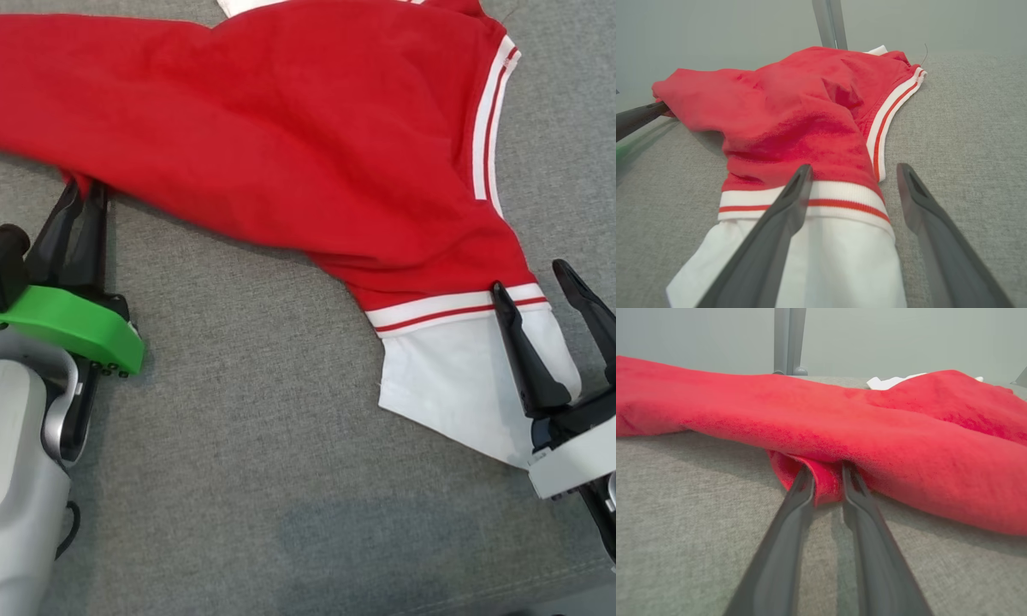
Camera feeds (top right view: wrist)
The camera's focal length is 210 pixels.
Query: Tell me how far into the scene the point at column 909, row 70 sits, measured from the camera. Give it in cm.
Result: 21.7
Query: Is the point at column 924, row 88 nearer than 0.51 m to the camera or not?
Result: Yes.
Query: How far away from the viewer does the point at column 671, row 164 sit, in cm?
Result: 22.1
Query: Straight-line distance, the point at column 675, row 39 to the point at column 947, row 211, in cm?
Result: 85.8
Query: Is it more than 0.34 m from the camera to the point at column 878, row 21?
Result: Yes.
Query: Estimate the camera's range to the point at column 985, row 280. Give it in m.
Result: 0.050
